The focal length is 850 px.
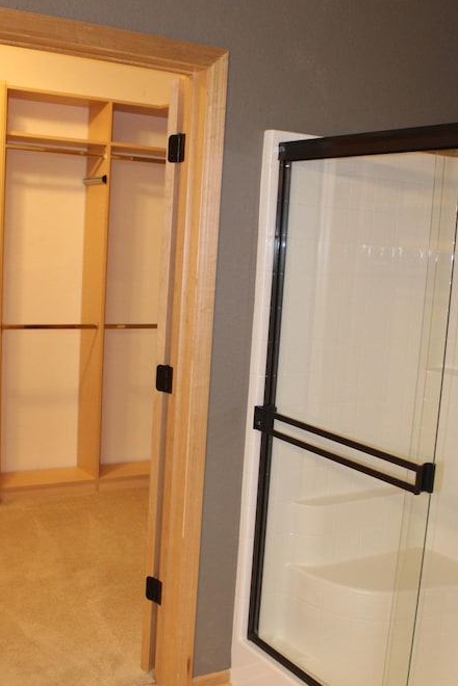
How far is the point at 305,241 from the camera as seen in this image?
268cm

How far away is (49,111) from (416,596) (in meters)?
3.33

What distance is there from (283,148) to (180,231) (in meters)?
0.40

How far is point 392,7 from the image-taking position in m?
2.87

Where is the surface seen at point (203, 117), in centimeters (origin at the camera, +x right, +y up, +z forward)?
(-8, 66, 252)

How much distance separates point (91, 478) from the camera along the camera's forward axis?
4.73m

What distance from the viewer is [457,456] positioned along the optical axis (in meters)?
2.71

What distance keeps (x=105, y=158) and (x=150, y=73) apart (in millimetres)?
602

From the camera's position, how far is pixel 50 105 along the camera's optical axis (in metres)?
4.58

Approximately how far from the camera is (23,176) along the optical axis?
4.56m

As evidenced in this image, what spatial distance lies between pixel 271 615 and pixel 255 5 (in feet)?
6.27

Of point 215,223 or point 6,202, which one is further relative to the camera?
point 6,202

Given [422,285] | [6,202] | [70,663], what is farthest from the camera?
[6,202]

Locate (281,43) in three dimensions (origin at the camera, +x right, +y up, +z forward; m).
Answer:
(0.16, 0.92, 2.62)

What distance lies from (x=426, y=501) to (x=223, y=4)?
1526 mm

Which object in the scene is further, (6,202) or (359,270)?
(6,202)

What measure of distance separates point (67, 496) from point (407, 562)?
8.92ft

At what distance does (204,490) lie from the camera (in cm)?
267

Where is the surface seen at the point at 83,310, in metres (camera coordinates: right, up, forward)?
(-0.82, 0.19, 4.80)

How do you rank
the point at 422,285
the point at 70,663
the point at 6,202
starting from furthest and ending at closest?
the point at 6,202
the point at 70,663
the point at 422,285

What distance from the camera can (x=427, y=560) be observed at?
2437 mm

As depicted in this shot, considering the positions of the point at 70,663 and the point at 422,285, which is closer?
the point at 422,285

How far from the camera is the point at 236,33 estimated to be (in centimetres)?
253
